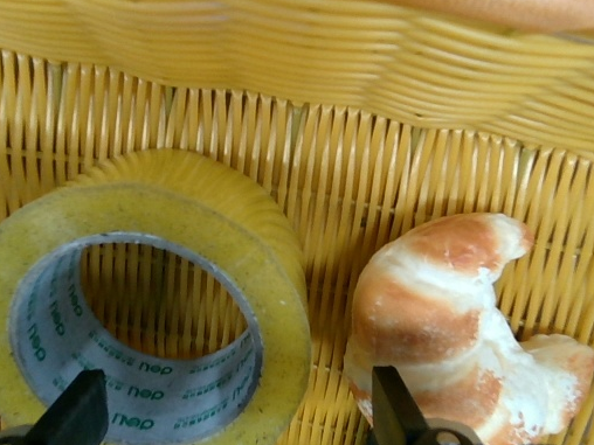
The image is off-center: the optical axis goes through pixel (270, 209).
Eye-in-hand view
Q1. The camera defines the axes x forward, y left, z up. What's the position of the tape relative to it in centimetres?
A1. (16.2, 2.8, -7.6)

Q2. Assuming camera axes x forward, y left, z up, what's the position vector of the croissant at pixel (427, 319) with respect to the gripper fingertips, in centimetres?
A2. (-2.1, -6.1, 2.5)

